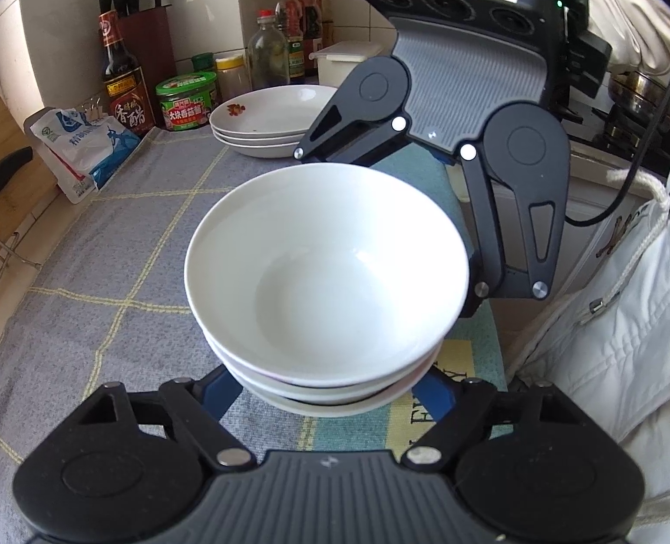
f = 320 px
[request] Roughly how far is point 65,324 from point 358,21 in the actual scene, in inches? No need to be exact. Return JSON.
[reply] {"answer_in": 40}
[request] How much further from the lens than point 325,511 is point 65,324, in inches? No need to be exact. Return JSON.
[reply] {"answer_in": 6}
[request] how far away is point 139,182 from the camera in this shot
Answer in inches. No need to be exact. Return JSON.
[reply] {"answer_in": 13}
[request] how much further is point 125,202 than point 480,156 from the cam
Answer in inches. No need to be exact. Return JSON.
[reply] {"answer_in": 7}
